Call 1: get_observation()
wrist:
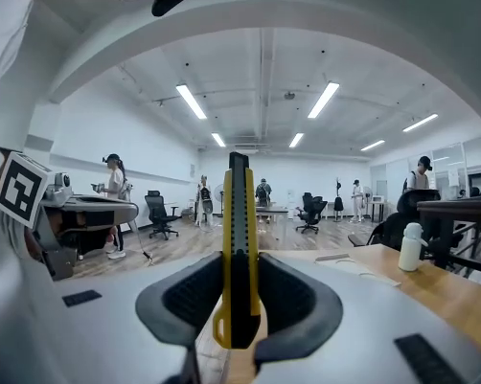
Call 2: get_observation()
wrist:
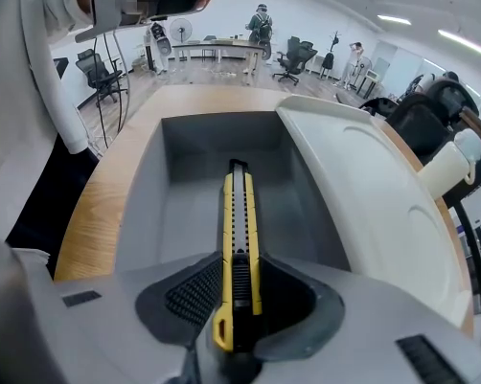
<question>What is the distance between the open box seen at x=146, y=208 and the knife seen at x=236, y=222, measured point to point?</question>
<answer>Close to 0.07 m.</answer>
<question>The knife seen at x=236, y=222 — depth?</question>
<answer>It's roughly 0.11 m from the lens.</answer>
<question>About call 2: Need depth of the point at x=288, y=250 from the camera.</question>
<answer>Its depth is about 0.12 m.</answer>
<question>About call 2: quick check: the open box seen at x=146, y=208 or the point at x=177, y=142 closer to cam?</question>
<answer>The open box seen at x=146, y=208, I think.</answer>
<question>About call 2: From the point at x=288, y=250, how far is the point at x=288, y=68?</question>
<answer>approx 3.85 m</answer>
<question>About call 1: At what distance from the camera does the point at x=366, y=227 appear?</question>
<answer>Depth: 3.76 m.</answer>
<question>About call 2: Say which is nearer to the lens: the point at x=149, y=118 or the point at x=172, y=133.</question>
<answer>The point at x=172, y=133.</answer>
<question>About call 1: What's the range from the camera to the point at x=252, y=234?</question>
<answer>It's 0.11 m away.</answer>
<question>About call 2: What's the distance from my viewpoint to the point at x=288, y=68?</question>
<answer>The point at x=288, y=68 sits about 2.52 m away.</answer>
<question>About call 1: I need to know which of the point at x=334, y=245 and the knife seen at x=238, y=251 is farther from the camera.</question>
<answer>The point at x=334, y=245 is further away.</answer>
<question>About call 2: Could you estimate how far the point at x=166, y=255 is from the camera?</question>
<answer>Looks like 0.11 m.</answer>
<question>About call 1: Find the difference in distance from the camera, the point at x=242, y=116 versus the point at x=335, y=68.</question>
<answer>Around 1.89 m, I think.</answer>
